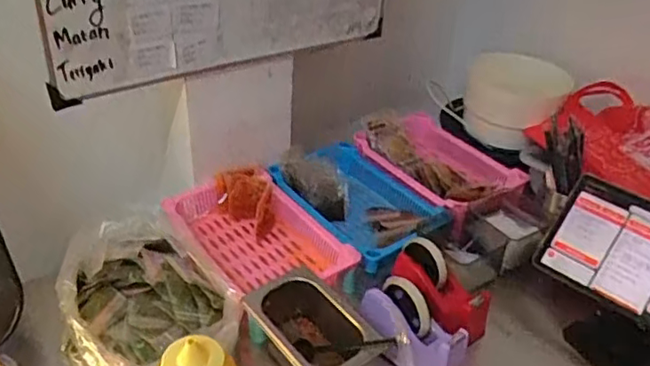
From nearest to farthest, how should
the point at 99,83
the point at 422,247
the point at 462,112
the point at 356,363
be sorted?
the point at 356,363 < the point at 99,83 < the point at 422,247 < the point at 462,112

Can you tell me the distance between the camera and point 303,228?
37.79 inches

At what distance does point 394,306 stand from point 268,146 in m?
0.371

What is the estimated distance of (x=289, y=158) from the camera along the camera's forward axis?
1.039 meters

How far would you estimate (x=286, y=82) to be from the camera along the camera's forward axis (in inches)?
38.48

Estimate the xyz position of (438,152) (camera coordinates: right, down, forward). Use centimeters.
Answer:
(22.2, -6.0, 115.9)

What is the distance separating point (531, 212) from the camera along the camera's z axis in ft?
3.242

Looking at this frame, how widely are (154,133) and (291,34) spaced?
352 millimetres

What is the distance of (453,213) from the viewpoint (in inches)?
38.18

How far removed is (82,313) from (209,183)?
306 millimetres

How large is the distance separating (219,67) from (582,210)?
1.906ft

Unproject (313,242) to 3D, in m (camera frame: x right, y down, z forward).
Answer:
(-0.018, 0.094, 0.943)

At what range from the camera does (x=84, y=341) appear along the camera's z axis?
703 millimetres

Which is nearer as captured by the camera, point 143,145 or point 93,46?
point 93,46

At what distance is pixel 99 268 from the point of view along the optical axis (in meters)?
0.813

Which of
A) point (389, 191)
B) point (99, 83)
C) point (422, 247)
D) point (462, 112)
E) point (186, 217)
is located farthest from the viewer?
point (462, 112)

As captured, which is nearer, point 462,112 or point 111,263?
point 111,263

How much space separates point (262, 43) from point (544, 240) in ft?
1.727

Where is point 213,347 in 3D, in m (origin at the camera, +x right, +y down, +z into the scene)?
(-0.104, 0.154, 0.553)

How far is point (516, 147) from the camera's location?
1199 millimetres

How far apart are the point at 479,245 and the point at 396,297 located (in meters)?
0.218

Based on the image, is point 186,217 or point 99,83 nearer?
point 99,83

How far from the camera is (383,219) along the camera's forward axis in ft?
3.239
